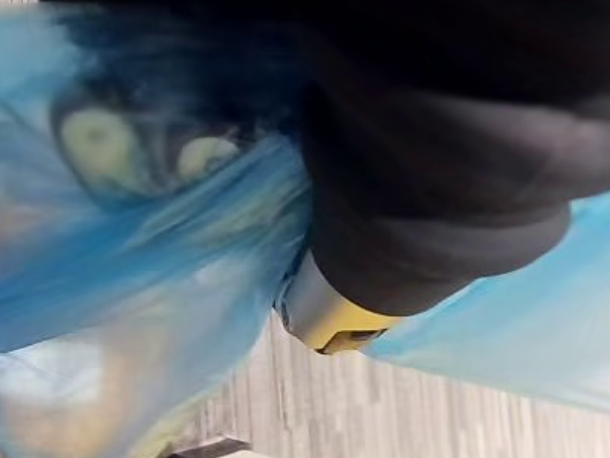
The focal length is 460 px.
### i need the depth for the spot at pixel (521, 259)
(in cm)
Depth: 7.8 centimeters.

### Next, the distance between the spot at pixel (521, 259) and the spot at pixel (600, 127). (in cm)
It's about 2.9 centimeters.

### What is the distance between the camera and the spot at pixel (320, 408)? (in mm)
About 851 millimeters from the camera.

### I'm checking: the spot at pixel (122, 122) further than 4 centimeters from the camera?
Yes

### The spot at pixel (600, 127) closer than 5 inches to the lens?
Yes

